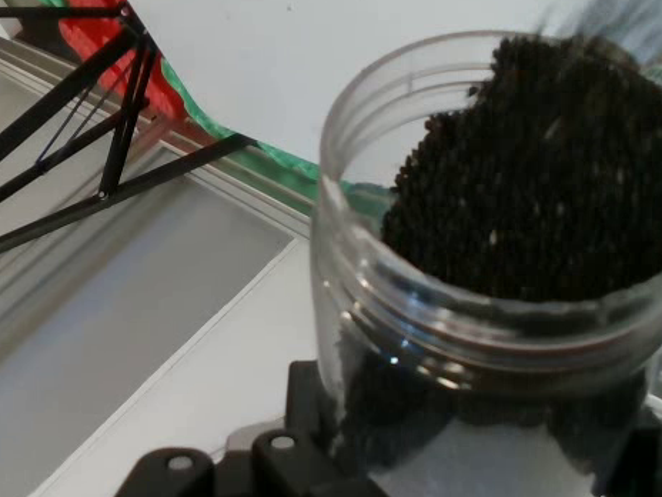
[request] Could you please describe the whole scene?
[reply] A clear, wide-mouthed plastic jar holding a heap of small dark grains fills the right side of the view, with black gripper parts below it. Behind it are white and grey surfaces, a black metal framework, and some bright red and green material at the upper left. The view appears tilted.
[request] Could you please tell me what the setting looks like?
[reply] It looks like an indoor space with white and grey surfaces and a black metal framework.
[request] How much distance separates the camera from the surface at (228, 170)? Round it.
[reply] approx. 39 inches
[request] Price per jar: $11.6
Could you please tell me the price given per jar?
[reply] The price given is $11.6 per jar.
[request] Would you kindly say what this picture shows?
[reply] The picture shows a close view of a transparent jar with dark, grainy contents, near black gripper parts and in front of a white and grey background.
